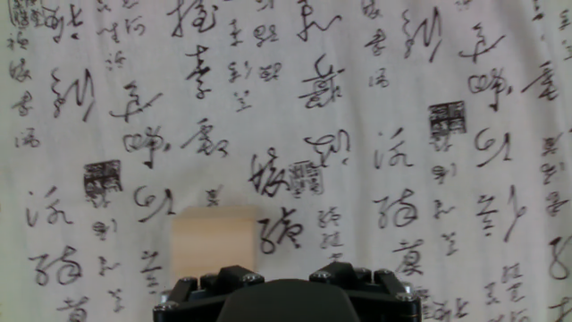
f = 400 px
Q: Estimate the distance that separates point x=74, y=84 and point x=506, y=23. (Unit: millimetres)
A: 371 millimetres
Q: Distance between point x=555, y=94 and point x=296, y=127 please
(Unit: millimetres)
A: 229 millimetres
Q: If I'm looking through this camera, how far away is point x=78, y=308, in millimetres?
A: 354 millimetres
Q: camera to point x=555, y=94 distance pls
(Unit: millimetres)
A: 354 millimetres
Q: depth of point x=74, y=84
(Unit: millimetres)
A: 342 millimetres
